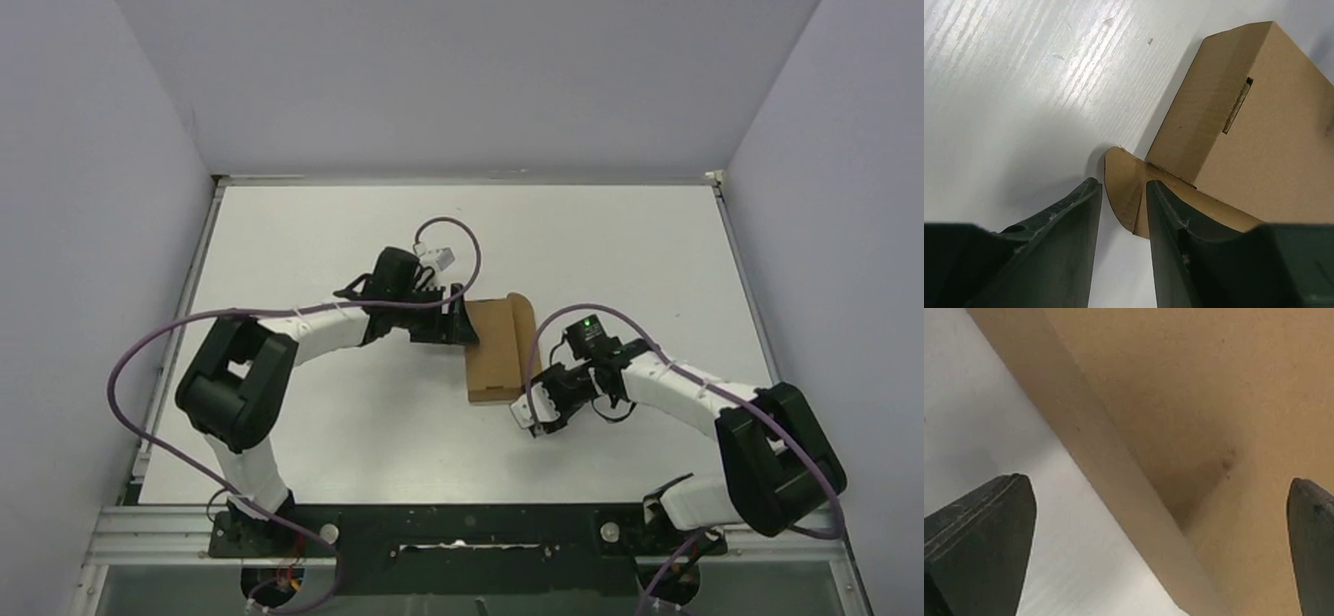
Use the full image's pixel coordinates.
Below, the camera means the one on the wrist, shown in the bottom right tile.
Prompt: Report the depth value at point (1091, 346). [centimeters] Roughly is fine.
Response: around 13 centimeters

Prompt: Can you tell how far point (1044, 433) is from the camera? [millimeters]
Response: around 186 millimeters

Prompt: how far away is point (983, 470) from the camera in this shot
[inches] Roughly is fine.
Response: around 7 inches

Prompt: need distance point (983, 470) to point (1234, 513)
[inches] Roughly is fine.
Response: around 3 inches

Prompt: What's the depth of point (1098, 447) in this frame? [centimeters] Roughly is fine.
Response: around 16 centimeters

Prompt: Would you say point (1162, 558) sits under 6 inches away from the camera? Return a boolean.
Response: false

